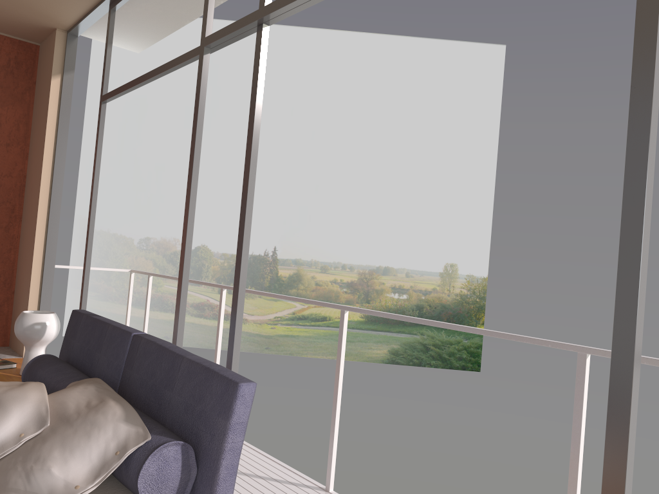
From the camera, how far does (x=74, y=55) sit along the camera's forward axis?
5.08 meters

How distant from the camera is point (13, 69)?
532 centimetres

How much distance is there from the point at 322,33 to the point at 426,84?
4.51 meters

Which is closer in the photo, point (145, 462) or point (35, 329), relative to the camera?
point (145, 462)

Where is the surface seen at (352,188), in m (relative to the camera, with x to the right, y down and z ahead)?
(0.88, -2.24, 21.98)

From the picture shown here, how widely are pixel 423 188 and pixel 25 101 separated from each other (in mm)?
17859

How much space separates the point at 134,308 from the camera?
71.5 feet

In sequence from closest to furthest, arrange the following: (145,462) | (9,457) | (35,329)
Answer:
(145,462) → (9,457) → (35,329)

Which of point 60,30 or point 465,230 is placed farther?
point 465,230

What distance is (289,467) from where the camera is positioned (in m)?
3.39

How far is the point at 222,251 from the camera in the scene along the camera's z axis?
861 inches

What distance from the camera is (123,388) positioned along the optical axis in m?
2.23

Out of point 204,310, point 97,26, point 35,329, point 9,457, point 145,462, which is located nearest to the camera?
point 145,462

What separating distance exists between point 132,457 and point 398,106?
21.6 m

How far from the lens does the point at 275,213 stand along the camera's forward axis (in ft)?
71.9

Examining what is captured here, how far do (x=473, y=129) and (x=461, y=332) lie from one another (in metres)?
7.83

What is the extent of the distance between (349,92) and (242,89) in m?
4.13

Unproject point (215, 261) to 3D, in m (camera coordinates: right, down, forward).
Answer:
(-4.35, 0.55, 21.86)

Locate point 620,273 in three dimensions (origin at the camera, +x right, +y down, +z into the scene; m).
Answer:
(0.65, 0.06, 1.27)

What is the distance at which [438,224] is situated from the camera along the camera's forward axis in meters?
22.0

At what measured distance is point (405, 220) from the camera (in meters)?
22.0

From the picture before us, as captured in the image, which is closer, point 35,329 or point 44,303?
point 35,329

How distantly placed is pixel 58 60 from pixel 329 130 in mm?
17424
